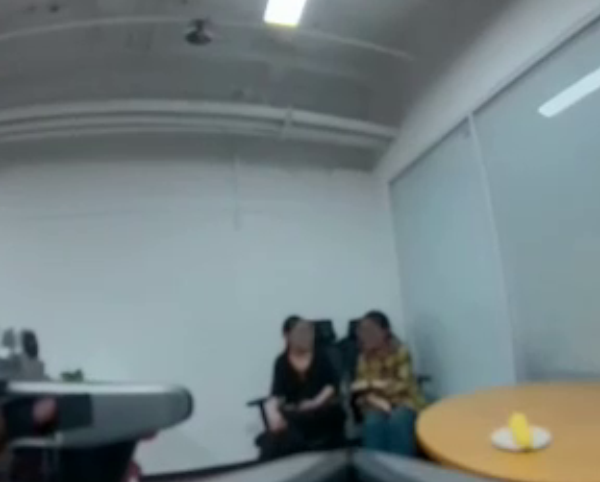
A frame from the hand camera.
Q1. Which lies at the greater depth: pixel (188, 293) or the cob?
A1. pixel (188, 293)

